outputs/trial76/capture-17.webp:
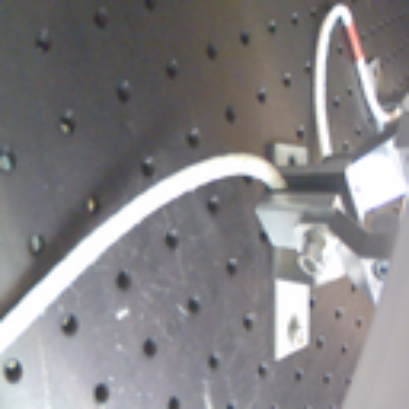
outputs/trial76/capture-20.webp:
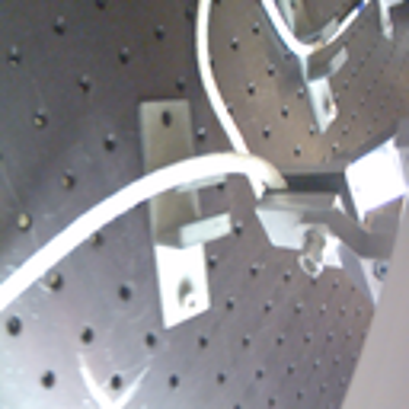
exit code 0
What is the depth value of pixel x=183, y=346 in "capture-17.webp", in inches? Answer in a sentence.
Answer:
That's 5.6 in.
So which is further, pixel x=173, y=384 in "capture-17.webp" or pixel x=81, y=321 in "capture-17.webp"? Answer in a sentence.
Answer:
Pixel x=173, y=384 in "capture-17.webp" is deeper.
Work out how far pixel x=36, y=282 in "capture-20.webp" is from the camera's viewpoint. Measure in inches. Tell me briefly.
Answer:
5.4 in or so.
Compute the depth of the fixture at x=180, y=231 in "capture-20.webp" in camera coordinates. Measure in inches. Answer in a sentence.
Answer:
It's roughly 6.0 in from the lens.
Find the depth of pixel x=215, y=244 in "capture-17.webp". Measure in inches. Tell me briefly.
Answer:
Around 6.1 in.
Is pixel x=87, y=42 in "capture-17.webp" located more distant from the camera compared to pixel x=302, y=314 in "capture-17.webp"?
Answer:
No.
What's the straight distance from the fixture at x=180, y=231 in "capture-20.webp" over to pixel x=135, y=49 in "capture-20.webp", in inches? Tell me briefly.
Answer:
About 3.0 in, straight-line.
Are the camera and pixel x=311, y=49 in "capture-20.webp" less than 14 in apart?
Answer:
Yes.
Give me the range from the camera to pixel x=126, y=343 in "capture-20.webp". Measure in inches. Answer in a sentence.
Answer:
It's 6.4 in away.
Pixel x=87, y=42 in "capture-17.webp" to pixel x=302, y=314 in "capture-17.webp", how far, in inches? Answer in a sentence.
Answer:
The distance is about 6.2 in.
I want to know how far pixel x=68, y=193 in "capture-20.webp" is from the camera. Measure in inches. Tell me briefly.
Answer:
About 5.8 in from the camera.
